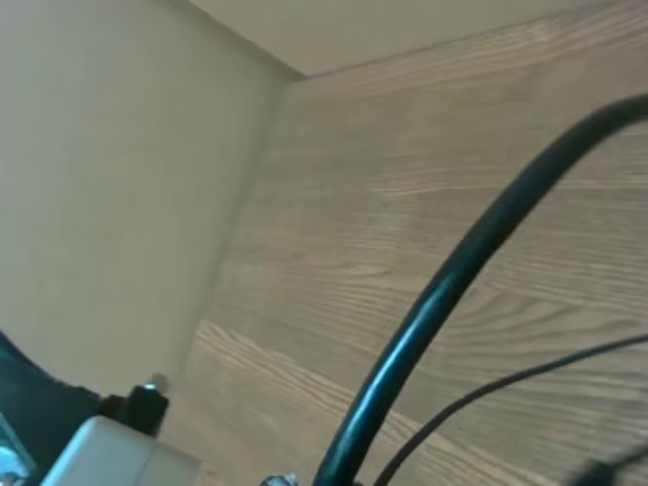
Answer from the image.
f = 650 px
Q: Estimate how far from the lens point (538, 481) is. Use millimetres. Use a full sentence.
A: Along the camera's viewing axis, point (538, 481) is 427 millimeters out.
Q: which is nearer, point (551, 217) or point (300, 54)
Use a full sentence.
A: In this photo, of point (551, 217) and point (300, 54), the one closer to the camera is point (551, 217).
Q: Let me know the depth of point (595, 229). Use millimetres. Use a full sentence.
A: Seen from the camera, point (595, 229) lies at a depth of 464 millimeters.
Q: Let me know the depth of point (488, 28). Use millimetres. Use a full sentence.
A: The estimated depth of point (488, 28) from the camera is 643 millimeters.
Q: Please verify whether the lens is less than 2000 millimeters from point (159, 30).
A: yes
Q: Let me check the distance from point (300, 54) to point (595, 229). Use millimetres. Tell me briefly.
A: Straight-line distance, point (300, 54) to point (595, 229): 528 millimeters.
